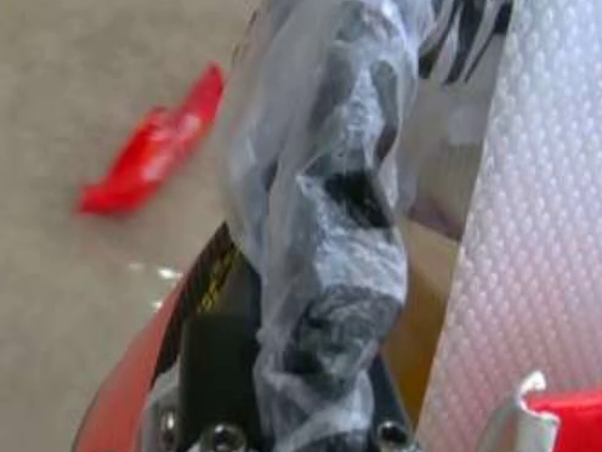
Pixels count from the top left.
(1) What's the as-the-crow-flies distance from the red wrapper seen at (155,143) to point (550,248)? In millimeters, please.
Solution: The real-world distance between the red wrapper seen at (155,143) and point (550,248) is approximately 489 millimeters.
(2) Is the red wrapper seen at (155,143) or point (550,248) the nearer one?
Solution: Between the red wrapper seen at (155,143) and point (550,248), the lens is nearest to point (550,248).
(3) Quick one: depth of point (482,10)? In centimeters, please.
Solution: The estimated depth of point (482,10) from the camera is 11.5 centimeters.
